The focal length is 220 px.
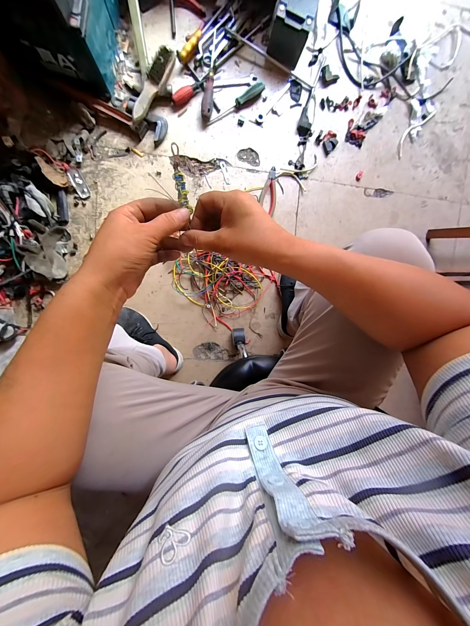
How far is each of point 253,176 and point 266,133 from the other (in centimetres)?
13.5

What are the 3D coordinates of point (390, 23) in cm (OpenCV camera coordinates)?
(47.4, -88.2, 67.9)

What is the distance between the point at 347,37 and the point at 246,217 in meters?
0.921

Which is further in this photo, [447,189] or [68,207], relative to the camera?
[447,189]

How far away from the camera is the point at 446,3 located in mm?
717

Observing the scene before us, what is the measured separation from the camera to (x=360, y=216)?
2.424 ft

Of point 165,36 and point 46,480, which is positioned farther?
point 165,36

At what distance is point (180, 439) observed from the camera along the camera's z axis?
337mm

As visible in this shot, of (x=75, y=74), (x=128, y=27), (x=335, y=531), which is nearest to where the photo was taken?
(x=335, y=531)

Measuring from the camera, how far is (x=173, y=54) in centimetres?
61.7

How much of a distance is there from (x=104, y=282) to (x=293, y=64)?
87.7 cm

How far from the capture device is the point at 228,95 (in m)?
0.652

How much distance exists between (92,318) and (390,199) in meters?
0.920

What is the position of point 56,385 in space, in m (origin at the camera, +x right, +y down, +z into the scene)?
(-0.155, 0.064, 0.194)

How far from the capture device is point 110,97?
60.3 cm

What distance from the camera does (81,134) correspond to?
1.977 ft

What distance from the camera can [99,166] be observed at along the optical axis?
629 mm

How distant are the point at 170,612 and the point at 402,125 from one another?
1136 millimetres

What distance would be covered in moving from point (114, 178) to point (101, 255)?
0.579 meters

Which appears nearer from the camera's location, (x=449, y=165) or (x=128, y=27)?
(x=128, y=27)

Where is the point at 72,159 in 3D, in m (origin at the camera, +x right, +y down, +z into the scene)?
(-0.445, -0.420, 0.612)

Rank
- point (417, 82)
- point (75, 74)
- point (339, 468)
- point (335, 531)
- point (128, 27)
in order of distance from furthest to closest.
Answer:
point (417, 82), point (128, 27), point (75, 74), point (339, 468), point (335, 531)

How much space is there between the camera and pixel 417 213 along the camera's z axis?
76.8cm
